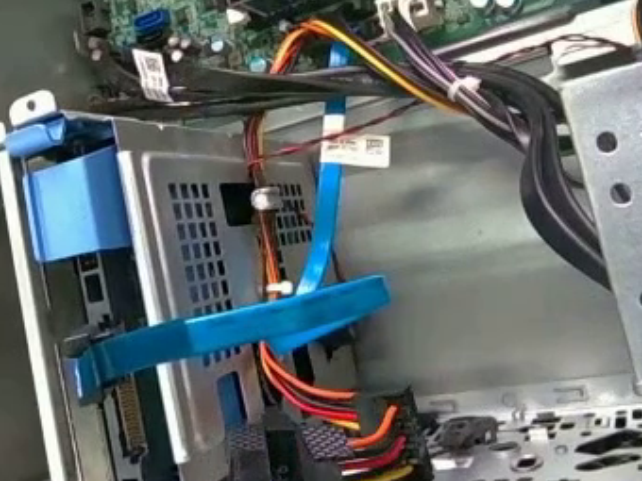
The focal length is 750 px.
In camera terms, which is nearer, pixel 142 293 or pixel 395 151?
pixel 142 293

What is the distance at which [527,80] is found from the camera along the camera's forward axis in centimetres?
23.8

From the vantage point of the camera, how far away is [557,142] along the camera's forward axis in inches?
8.51

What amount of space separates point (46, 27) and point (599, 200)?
0.27 m

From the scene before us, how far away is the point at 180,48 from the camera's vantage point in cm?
33.6

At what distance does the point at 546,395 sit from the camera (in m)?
0.32

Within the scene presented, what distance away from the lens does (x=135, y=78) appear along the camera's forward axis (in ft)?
0.93

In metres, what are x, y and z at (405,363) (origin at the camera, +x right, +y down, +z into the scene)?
(0.036, 0.053, 0.339)

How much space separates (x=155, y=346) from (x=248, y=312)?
2.1 cm

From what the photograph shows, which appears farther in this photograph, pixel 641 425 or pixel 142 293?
pixel 641 425

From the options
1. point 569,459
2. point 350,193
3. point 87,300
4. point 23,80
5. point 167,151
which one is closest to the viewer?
point 87,300

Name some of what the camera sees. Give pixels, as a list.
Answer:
- blue flat cable [259,329]
- black power connector [369,434]

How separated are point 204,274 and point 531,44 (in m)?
0.16

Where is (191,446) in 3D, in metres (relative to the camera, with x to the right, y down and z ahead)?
(-0.036, 0.057, 0.210)

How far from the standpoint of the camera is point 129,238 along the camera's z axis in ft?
0.69

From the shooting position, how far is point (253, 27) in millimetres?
327

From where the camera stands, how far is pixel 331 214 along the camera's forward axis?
0.27m

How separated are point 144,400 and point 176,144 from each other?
81 millimetres
